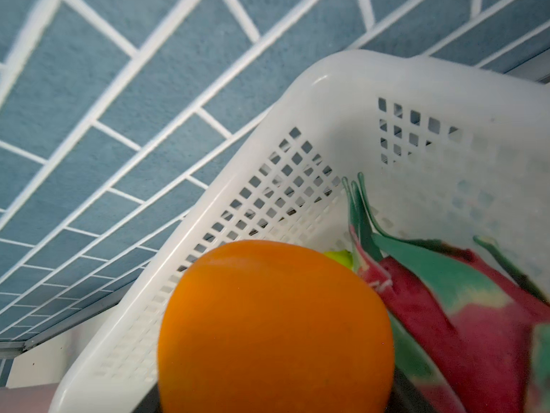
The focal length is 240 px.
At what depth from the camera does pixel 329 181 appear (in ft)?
0.66

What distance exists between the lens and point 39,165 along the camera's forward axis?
19.9cm

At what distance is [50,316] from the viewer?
1.614 ft

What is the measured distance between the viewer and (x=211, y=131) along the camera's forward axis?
0.647 feet

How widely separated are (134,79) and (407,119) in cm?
16.6

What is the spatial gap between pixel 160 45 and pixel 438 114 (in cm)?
15.5

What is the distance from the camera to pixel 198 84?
0.541 feet

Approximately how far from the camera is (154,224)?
29.6cm

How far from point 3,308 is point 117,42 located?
0.55m

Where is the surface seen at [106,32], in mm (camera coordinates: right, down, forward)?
(-93, -90, 134)

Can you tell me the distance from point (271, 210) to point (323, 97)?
0.09 m

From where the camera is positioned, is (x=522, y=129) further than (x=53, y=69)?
No

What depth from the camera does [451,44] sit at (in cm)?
17.3

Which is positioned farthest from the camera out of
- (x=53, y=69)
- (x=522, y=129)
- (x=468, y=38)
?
(x=468, y=38)

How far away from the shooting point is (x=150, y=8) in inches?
5.05

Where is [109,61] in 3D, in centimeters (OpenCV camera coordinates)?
(-9.9, -8.1, 14.6)

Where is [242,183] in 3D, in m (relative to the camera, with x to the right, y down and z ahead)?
(-0.022, -0.014, 0.167)

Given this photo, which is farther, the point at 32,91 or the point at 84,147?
the point at 84,147

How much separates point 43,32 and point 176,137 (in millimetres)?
87

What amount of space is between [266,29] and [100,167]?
17.6cm

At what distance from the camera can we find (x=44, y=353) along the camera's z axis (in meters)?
0.49

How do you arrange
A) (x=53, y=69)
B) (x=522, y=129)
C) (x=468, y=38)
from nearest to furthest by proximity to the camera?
(x=522, y=129) → (x=53, y=69) → (x=468, y=38)

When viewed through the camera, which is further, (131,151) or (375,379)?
(131,151)
